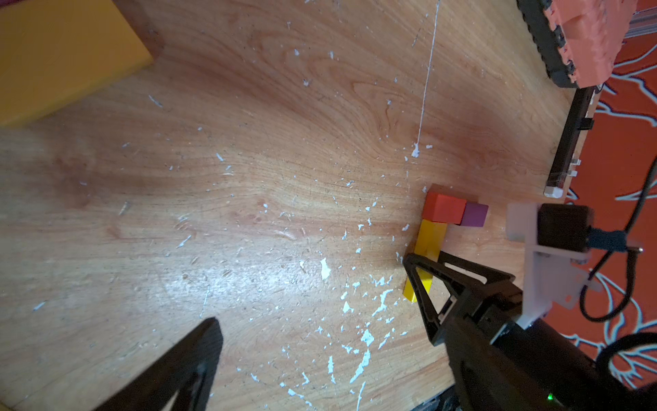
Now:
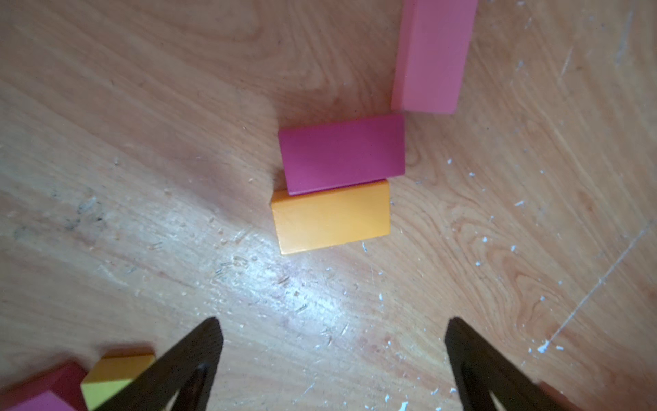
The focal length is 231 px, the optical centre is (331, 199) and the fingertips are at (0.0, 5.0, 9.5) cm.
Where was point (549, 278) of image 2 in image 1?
[384, 79]
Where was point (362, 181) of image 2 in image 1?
out of view
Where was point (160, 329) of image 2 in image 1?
out of view
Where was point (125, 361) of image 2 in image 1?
out of view
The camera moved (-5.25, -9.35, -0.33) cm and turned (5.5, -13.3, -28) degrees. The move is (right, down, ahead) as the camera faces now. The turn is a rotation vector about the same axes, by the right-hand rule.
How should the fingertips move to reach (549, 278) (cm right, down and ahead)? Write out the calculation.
Match in image 1: (384, 79)
Lens distortion: small, but non-square pixels can throw off triangulation
Depth ≈ 18.3 cm
Right of the camera ≈ 17.3 cm
Down from the camera ≈ 5.9 cm
From the fingertips = (right, down, depth) - fingertips = (17.3, 5.9, 18.3) - (0.0, 5.0, 9.5) = (17.3, 0.9, 8.8) cm
Between the fingers? no
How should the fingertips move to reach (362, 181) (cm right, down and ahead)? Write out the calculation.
Match in image 1: out of view, so can't triangulate
Depth ≈ 11.5 cm
Right of the camera = (x - centre x) × depth / focal length = (362 - 331) × 11.5 / 231 = 1.5 cm
Down from the camera = (y - centre y) × depth / focal length = (181 - 199) × 11.5 / 231 = -0.9 cm
From the fingertips = (right, down, depth) - fingertips = (1.5, -0.9, 11.5) - (0.0, 5.0, 9.5) = (1.5, -5.9, 2.0) cm
Between the fingers? no
